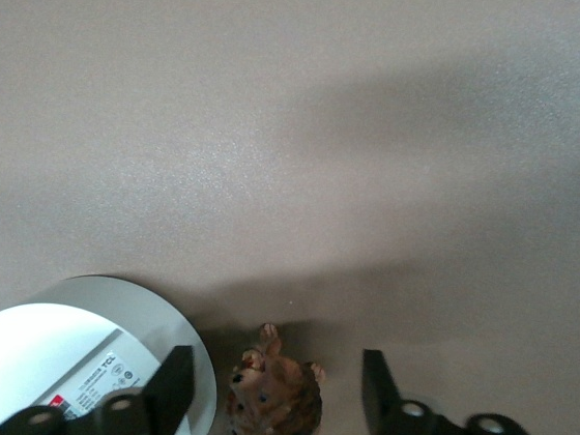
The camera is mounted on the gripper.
Compute the norm of the vector from pixel [441, 167] to pixel [437, 82]. Use cm. -> ~3.5 cm
Compute the norm of the vector from pixel [227, 207] to pixel [524, 119]. Use cm. -> ~13.3 cm
Compute the norm of the vector from pixel [353, 27] to pixel [219, 68]. Use cm. -> ~6.0 cm
what depth is pixel [353, 27] at
Use cm. -> ~16.7 cm
the camera and pixel [524, 119] more than 7 cm apart? True or false? -> True
